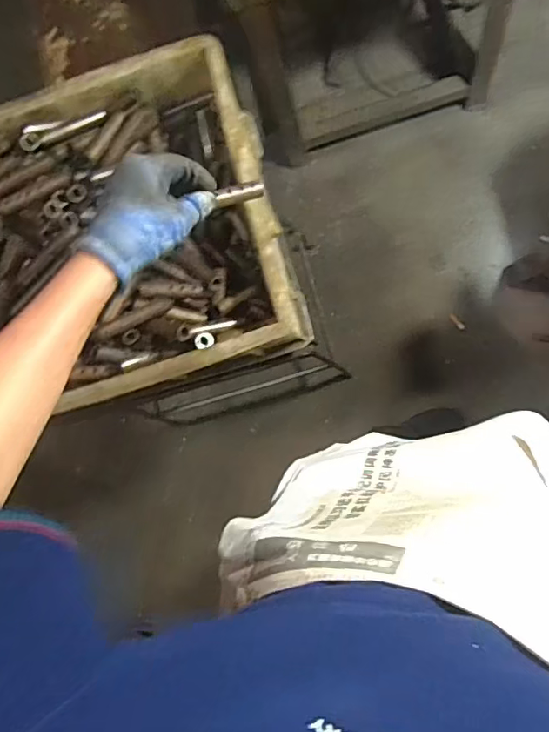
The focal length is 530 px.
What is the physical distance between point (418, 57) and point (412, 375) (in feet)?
2.82

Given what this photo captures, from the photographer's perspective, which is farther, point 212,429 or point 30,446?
point 212,429

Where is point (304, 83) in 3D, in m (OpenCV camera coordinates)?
(0.084, -0.773, 1.434)

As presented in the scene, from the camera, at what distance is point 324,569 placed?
0.32 metres

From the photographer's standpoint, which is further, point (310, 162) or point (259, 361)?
point (310, 162)

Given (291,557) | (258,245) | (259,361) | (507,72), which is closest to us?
(291,557)

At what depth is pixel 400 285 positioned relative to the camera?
1.36 m

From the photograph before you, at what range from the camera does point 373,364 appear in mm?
1386

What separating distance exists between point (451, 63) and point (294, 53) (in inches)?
18.66

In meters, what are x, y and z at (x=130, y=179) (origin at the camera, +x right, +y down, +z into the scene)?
(-0.108, -0.141, 0.411)

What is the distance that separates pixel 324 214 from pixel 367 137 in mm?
219

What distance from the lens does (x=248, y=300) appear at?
2.002 feet

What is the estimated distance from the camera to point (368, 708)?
20.4 centimetres

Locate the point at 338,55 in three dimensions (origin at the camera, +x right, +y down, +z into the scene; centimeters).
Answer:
(17.5, -83.3, 139.7)

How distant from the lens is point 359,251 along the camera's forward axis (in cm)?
137.3

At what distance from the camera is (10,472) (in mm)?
356

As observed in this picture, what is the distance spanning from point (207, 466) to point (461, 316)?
753 millimetres

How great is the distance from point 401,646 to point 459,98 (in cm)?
131.6

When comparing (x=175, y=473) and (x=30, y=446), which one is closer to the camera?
(x=30, y=446)

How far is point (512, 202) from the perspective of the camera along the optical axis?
1.25 meters

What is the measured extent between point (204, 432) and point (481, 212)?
89.5 cm

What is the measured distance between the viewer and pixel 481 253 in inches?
51.08

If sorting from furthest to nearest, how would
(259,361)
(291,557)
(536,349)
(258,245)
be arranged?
(536,349), (259,361), (258,245), (291,557)
